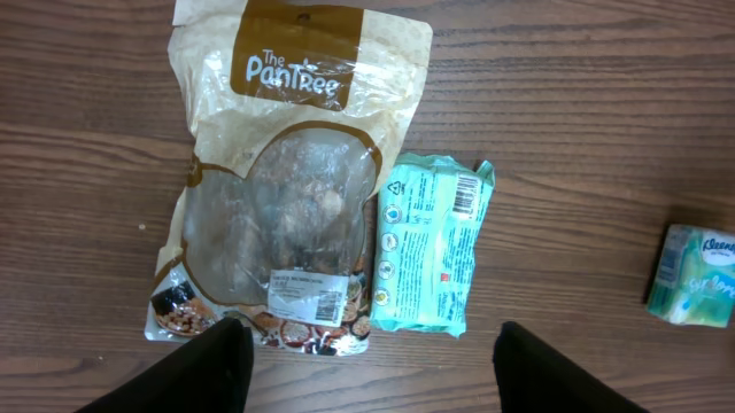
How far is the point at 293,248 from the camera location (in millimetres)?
230

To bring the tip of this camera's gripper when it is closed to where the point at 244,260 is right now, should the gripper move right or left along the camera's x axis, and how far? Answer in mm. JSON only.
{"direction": "left", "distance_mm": 74}

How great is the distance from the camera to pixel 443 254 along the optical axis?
0.26 meters

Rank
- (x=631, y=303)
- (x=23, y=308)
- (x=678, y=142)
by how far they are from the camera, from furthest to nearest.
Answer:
(x=631, y=303) → (x=678, y=142) → (x=23, y=308)

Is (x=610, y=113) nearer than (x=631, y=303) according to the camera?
Yes

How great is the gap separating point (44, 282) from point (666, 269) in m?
0.46

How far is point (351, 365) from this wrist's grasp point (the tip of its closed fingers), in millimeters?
217

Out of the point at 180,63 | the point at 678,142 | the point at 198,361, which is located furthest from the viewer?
the point at 678,142

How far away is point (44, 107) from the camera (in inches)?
9.05

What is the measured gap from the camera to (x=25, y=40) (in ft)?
0.73

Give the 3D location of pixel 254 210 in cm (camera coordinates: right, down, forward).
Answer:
(-6.7, 0.2, 22.0)

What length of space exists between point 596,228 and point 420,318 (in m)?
0.16

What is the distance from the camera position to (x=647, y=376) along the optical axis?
0.33m

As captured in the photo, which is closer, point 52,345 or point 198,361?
point 198,361

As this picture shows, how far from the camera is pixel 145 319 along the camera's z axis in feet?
0.87

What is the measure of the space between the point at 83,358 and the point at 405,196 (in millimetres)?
258

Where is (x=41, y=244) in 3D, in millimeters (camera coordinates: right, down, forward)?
(-218, 25, 246)

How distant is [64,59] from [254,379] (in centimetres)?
25.0

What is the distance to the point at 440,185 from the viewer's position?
9.76 inches

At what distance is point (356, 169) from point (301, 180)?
0.113 ft

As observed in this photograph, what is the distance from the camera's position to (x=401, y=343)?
29.4cm

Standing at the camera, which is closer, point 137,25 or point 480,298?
point 137,25

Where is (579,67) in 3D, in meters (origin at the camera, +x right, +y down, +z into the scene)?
(0.151, -0.101, 0.265)

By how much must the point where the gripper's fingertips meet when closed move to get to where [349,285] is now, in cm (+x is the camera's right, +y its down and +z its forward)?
(-1.1, 1.6, 14.4)

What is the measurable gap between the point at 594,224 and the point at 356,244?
194 mm

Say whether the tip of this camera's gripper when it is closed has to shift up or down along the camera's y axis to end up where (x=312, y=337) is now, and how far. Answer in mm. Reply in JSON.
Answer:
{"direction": "down", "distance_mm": 56}

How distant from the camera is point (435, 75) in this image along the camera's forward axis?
254mm
